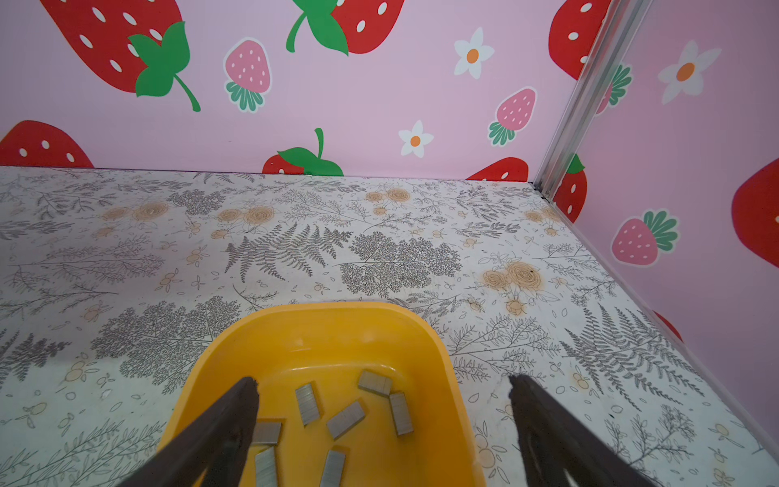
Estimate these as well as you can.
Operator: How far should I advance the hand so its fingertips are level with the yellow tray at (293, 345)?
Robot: Still 10.0 cm.
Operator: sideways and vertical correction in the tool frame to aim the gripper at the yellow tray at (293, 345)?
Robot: Move 7.2 cm to the left and 8.7 cm down.
